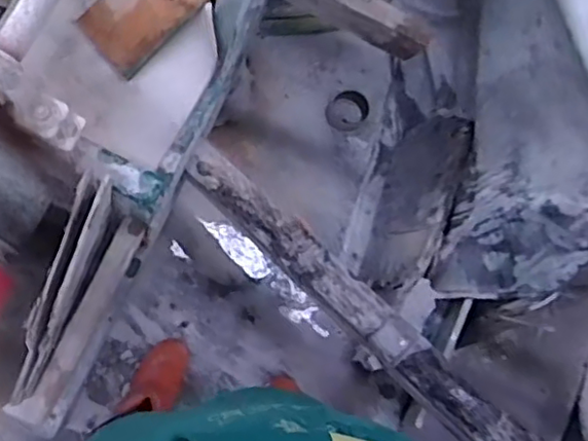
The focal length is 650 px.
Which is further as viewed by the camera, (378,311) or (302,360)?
(302,360)

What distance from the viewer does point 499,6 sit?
1106 millimetres

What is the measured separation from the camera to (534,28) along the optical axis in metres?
1.023

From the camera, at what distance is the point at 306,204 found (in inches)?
54.98

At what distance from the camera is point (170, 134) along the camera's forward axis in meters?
0.985

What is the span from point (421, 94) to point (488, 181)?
13.34 inches

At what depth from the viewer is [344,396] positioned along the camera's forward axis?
4.372ft

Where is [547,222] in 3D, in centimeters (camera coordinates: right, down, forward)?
(32.7, 0.2, 97.0)

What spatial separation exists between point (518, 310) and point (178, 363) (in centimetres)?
59.4

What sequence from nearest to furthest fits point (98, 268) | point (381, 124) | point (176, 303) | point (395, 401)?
point (98, 268), point (395, 401), point (176, 303), point (381, 124)

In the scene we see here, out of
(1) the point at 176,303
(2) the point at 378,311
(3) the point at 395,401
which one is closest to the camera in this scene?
(2) the point at 378,311

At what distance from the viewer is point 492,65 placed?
1148 mm

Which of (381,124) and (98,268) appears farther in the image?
(381,124)

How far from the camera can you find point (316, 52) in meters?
1.479

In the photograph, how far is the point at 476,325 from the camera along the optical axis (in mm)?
1192

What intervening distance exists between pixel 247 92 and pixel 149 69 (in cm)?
49.1

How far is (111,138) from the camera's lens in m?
0.951

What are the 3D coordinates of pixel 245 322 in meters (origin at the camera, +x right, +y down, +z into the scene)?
(-0.108, 0.208, 1.341)

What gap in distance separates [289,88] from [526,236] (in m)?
0.649

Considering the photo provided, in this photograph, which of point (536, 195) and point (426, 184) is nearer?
point (536, 195)

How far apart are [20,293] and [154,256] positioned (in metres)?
0.328

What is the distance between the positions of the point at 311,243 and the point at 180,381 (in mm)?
391

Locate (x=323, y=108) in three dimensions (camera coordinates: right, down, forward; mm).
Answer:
(52, -246, 1469)
